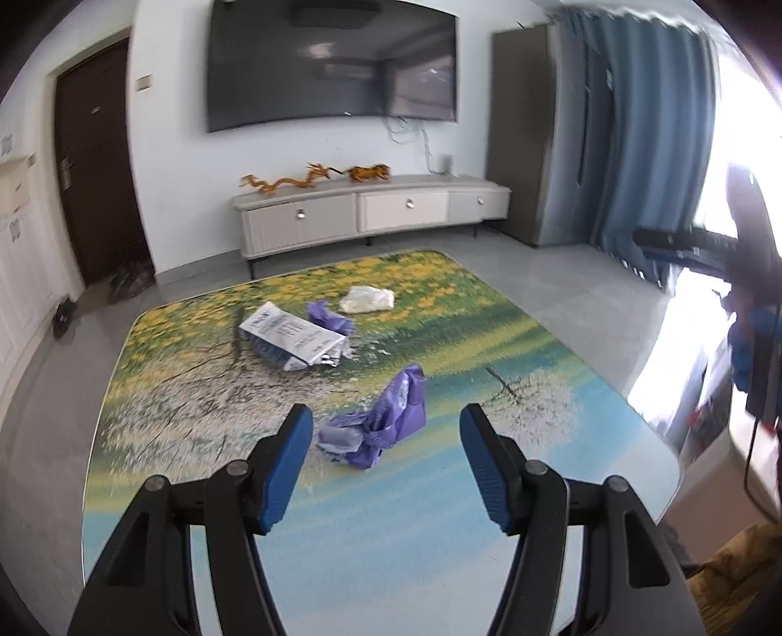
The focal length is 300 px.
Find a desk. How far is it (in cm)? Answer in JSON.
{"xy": [562, 441], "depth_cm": 23.6}
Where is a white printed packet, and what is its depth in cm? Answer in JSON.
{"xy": [293, 338], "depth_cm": 30.3}
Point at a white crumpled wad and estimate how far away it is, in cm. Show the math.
Pixel: (366, 300)
Edges: (340, 301), (394, 298)
Size in pixels = sqrt((394 - 340)^2 + (301 - 298)^2) = 54 px
Real size: about 7.6 cm
Distance = focal length * real size / size in pixels = 300 * 7.6 / 54 = 42.2 cm
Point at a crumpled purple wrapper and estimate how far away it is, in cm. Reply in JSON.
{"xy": [376, 426], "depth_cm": 21.0}
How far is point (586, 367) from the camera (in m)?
0.311
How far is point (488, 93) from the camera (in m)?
1.675
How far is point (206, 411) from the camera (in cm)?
26.1
